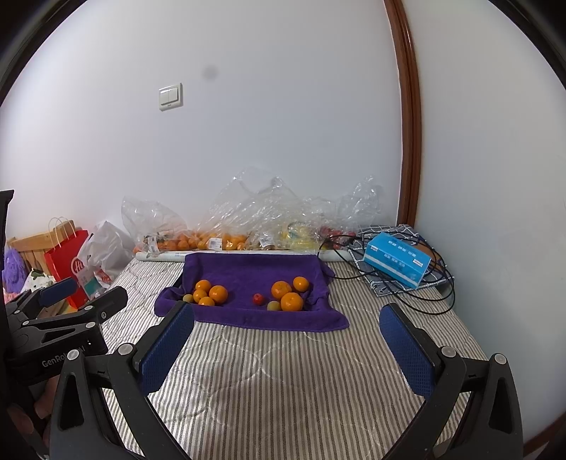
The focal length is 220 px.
Depth-wise, of the spot at <220, 185> and the spot at <167, 333>, the nearer is the spot at <167, 333>.
Depth-wise, of the spot at <220, 111> and the spot at <216, 325>, the nearer is the spot at <216, 325>.
Weighing the spot at <278, 326> against the spot at <200, 152> for camera distance, the nearer is the spot at <278, 326>.
